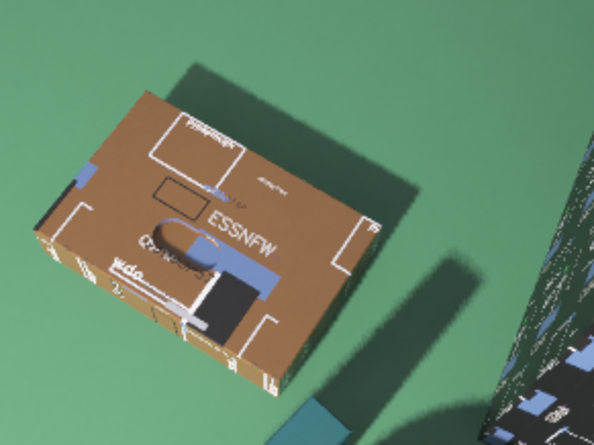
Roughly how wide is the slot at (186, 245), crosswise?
~0.6 in.
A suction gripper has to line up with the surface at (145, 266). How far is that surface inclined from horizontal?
~0°.
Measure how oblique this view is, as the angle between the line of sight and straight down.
~25°.
